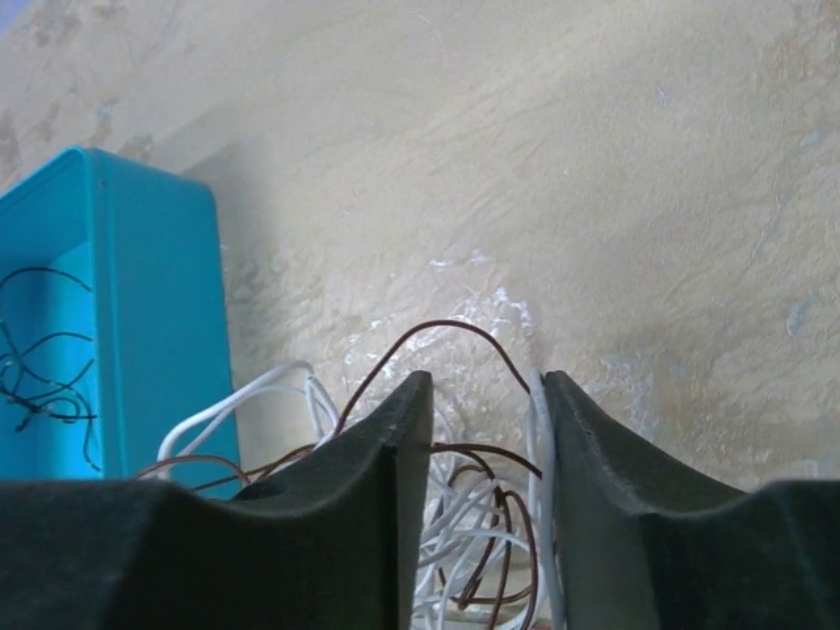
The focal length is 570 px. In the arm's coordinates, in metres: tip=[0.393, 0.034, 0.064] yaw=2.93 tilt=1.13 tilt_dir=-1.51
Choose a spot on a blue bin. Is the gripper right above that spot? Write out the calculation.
Blue bin: pixel (105, 219)
Going straight down, the gripper lands at: (565, 390)
Error right in the image ≈ -0.186 m
Error up in the image ≈ 0.074 m
Image right, in the arm's axes = (cos(yaw), sin(yaw)) = (cos(2.93), sin(2.93)) = (-0.978, 0.210)
Image up, in the arm's axes = (-sin(yaw), cos(yaw)) = (-0.210, -0.978)
Move = error right * image right + error up * image up = -0.186 * (-0.978, 0.210) + 0.074 * (-0.210, -0.978) = (0.166, -0.111) m
Goal = tip + move = (0.393, 0.034) + (0.166, -0.111) = (0.559, -0.077) m
Distance to move = sqrt(0.166^2 + (-0.111)^2) = 0.200 m
Lined up (within 0.02 m)? 0.200 >= 0.02, so no
